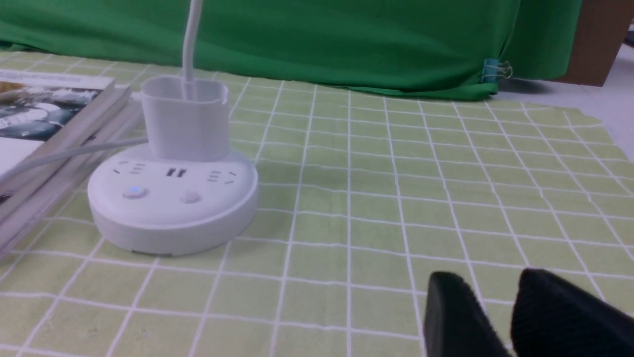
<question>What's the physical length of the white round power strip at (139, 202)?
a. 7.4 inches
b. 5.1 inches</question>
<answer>b.</answer>
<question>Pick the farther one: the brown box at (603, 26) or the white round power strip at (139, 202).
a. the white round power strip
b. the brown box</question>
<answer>b.</answer>
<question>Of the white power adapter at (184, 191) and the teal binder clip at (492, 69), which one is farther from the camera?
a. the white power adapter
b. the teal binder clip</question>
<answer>b.</answer>
